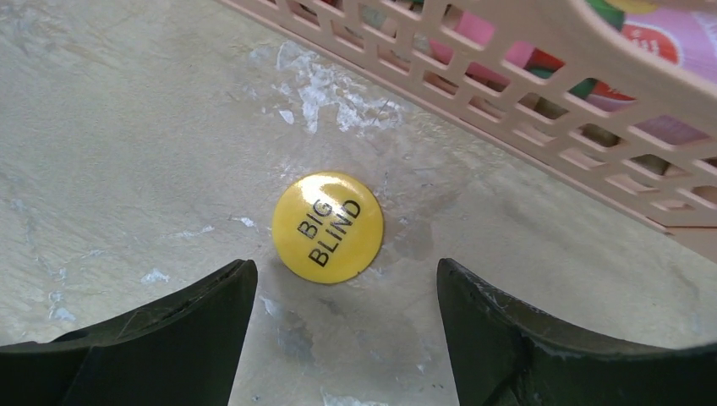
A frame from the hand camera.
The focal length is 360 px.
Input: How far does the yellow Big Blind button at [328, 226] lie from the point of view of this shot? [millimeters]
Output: 162 mm
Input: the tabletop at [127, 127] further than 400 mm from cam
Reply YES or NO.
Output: NO
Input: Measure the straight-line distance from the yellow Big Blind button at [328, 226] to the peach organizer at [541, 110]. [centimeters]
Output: 9.5 cm
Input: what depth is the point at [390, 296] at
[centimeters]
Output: 16.5 cm
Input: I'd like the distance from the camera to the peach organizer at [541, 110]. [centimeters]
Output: 12.4 cm
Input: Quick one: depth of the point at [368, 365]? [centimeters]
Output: 16.4 cm
